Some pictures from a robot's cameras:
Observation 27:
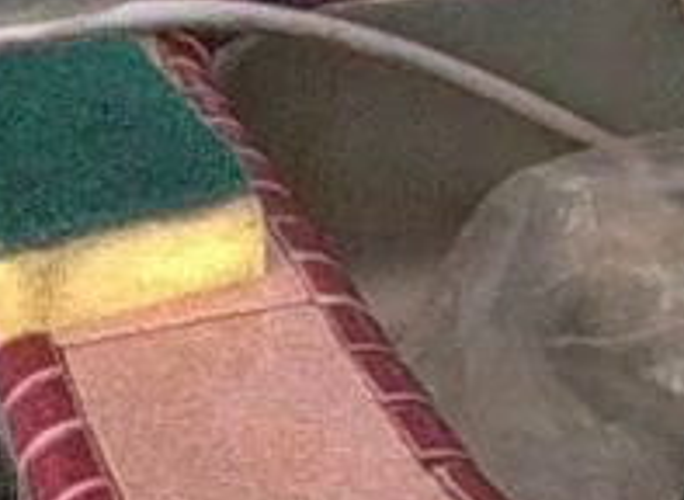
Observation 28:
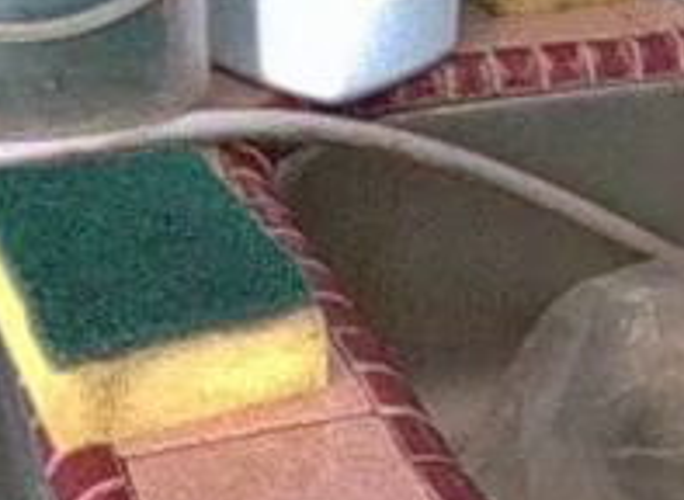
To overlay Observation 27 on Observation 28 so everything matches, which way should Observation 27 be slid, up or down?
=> down
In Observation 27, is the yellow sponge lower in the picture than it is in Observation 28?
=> no
